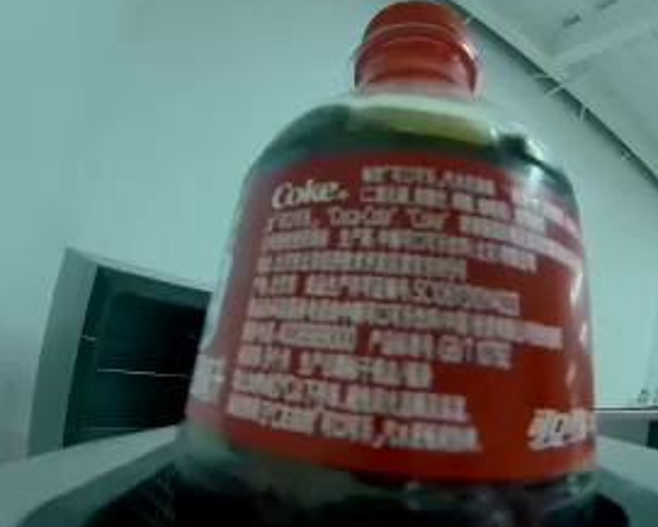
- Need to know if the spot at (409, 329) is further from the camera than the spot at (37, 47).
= nope
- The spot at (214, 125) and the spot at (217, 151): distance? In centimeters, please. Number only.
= 10.5
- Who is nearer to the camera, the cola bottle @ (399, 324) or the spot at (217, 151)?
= cola bottle @ (399, 324)
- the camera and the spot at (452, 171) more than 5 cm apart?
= yep
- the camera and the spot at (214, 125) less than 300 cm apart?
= yep
